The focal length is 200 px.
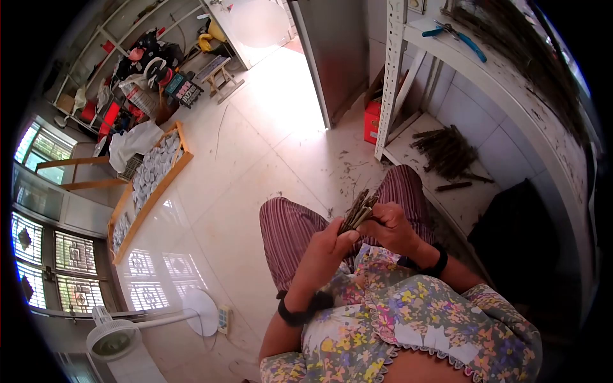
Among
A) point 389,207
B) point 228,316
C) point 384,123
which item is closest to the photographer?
point 389,207

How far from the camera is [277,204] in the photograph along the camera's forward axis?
2.025 ft

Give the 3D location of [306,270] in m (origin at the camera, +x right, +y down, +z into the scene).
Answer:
(-0.006, 0.096, 0.266)

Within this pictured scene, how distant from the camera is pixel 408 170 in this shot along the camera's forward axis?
1.872 feet

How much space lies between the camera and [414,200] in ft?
1.615

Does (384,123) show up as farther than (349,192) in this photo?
No

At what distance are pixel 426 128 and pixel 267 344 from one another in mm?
1169

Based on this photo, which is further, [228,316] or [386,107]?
[228,316]

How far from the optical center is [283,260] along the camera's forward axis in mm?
499

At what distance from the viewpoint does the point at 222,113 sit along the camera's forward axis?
148.7 centimetres

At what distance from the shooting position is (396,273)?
30.2 cm

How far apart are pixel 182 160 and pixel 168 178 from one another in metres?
0.215

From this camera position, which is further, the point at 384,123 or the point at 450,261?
the point at 384,123

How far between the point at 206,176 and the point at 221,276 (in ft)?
2.445

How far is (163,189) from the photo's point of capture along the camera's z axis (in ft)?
4.712

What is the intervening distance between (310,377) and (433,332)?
6.46 inches

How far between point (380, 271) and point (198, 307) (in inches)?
51.54

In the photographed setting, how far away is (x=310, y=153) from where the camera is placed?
3.885ft

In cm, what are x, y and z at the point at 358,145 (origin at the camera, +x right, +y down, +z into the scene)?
(29.2, -35.0, 114.6)

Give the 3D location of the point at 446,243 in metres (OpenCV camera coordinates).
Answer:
(0.792, 0.241, 0.933)

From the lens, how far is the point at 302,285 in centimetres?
26.5

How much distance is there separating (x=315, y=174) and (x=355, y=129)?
415mm

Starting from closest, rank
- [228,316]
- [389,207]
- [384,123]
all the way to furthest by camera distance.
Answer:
[389,207] < [384,123] < [228,316]
